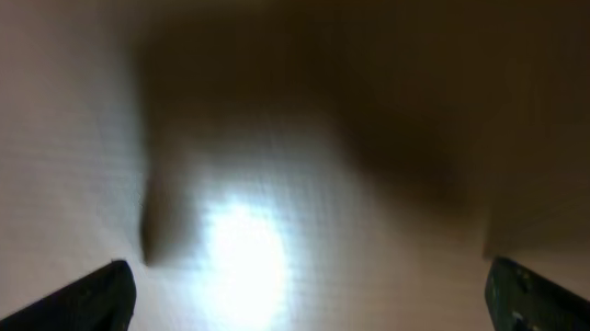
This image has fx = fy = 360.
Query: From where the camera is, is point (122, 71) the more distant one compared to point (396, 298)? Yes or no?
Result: No.
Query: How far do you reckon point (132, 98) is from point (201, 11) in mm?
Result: Around 28 millimeters, point to point.
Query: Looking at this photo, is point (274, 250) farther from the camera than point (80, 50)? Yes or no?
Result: Yes.
